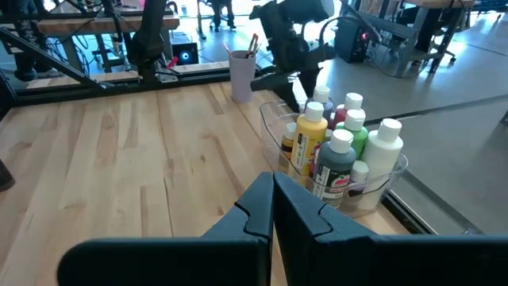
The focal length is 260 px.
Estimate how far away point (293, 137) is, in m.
0.460
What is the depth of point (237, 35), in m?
4.052
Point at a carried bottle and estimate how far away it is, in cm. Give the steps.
Pixel: (337, 154)
Edge pixels: (316, 161), (350, 171)
Apparent size = √((350 − 316)² + (171 − 161)²) = 35 px
Real size ≈ 4.6 cm
Depth = focal length × real size ÷ apparent size = 260 × 4.6 ÷ 35 = 34.2 cm
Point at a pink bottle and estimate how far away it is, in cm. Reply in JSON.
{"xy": [353, 100], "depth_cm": 41.9}
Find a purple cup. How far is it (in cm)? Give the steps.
Pixel: (242, 66)
Edge pixels: (242, 51), (242, 102)
Apparent size = 102 − 51 = 51 px
Real size ≈ 14.1 cm
Depth = focal length × real size ÷ apparent size = 260 × 14.1 ÷ 51 = 71.9 cm
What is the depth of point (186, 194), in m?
0.463
